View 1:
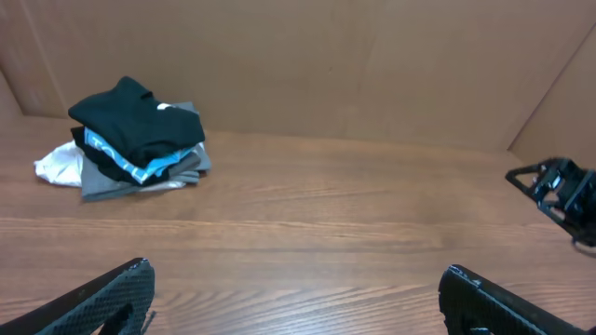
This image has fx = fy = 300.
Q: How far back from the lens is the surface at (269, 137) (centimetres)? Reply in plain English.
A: The depth of the surface at (269, 137) is 93.9 centimetres.
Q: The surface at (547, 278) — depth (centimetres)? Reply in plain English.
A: The surface at (547, 278) appears at a camera distance of 67.1 centimetres.
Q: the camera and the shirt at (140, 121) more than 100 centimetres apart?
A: No
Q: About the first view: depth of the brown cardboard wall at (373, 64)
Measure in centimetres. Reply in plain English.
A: Seen from the camera, the brown cardboard wall at (373, 64) lies at a depth of 85.8 centimetres.
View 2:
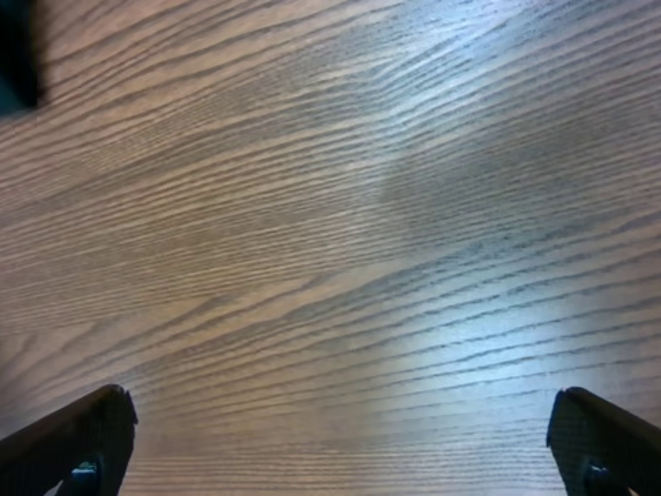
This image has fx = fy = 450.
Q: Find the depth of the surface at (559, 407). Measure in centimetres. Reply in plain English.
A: The depth of the surface at (559, 407) is 9.1 centimetres.
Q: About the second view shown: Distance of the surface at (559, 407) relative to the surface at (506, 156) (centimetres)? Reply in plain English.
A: The actual distance between the surface at (506, 156) and the surface at (559, 407) is close to 12.8 centimetres.
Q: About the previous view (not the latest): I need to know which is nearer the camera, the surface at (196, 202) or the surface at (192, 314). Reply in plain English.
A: Of the two, the surface at (196, 202) and the surface at (192, 314), the one nearest the camera is the surface at (192, 314).
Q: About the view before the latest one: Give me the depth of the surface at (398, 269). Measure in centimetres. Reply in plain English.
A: The camera is separated from the surface at (398, 269) by 62.3 centimetres.
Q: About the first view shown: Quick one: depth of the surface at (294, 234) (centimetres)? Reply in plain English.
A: The distance from the camera to the surface at (294, 234) is 64.9 centimetres.
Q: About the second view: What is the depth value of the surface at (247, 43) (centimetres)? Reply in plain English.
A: Along the camera's viewing axis, the surface at (247, 43) is 21.4 centimetres out.
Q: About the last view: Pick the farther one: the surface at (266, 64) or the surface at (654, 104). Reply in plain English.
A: From the camera's viewpoint, the farther of the surface at (266, 64) and the surface at (654, 104) is the surface at (266, 64).
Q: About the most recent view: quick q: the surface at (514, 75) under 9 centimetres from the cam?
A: No
